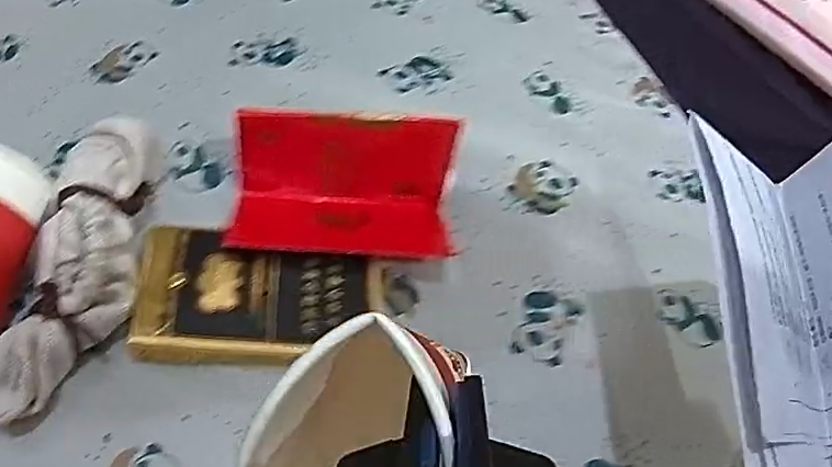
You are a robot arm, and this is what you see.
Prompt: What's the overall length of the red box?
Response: 0.086 m

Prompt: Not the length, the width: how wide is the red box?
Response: 0.054 m

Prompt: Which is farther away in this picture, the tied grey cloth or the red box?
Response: the red box

